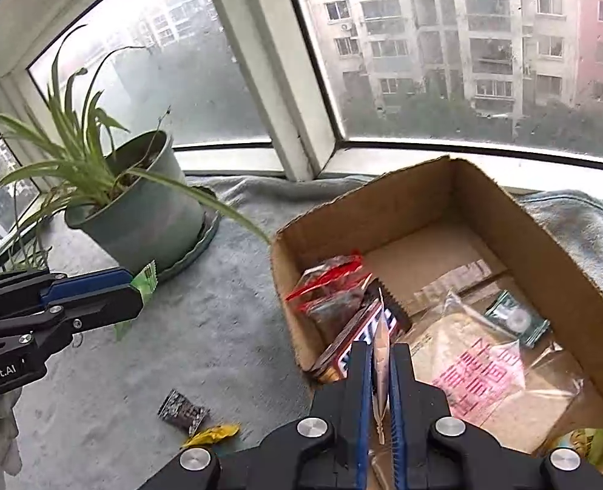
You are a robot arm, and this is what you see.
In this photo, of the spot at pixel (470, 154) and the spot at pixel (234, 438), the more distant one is the spot at pixel (470, 154).
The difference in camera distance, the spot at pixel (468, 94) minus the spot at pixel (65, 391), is -54 millimeters.
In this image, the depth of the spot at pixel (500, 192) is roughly 240 millimeters.
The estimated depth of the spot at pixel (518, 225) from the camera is 229 millimeters.
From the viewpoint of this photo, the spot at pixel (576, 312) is 185 millimeters away.
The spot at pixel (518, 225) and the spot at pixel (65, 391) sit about 485 millimeters from each other.
